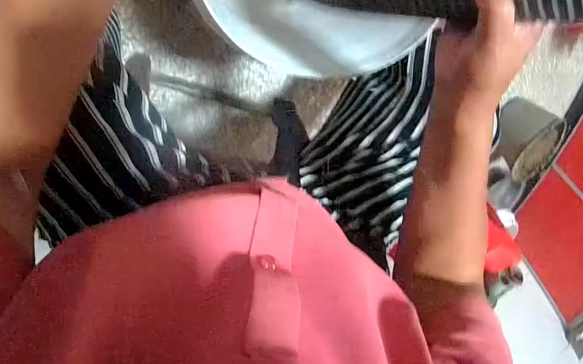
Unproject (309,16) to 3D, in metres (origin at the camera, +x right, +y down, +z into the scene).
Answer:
(0.027, -0.229, 0.447)

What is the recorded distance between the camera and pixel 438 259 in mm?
279

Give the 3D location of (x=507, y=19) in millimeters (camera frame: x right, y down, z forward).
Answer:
(128, -91, 158)

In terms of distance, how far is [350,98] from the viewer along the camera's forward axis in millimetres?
540

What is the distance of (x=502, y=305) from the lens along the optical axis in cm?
130.0

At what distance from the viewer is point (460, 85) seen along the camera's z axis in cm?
21.4

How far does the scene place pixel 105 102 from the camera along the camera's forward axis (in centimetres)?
22.5

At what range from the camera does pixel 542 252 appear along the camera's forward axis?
1.642 metres

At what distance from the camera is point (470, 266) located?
27.8cm

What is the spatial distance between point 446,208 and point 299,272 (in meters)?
0.133

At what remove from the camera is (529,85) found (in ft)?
3.273

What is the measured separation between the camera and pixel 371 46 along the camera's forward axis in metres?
0.376

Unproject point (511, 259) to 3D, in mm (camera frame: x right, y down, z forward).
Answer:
(516, 188, 685)
